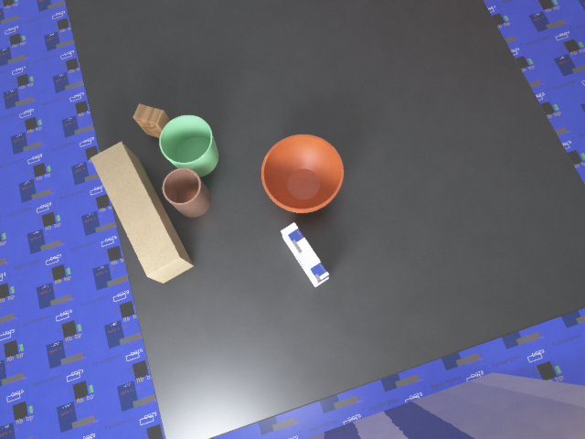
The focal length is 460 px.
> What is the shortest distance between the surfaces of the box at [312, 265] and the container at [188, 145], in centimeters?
17.0 centimetres
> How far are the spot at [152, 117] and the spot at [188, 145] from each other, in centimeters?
7.8 centimetres
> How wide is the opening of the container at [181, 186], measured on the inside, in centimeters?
5.5 centimetres
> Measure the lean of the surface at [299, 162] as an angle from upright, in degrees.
47°
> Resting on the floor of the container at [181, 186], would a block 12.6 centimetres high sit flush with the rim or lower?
No
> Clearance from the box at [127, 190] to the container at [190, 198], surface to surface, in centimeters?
2.0 centimetres
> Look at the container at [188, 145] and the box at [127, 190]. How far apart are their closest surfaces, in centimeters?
4.9 centimetres
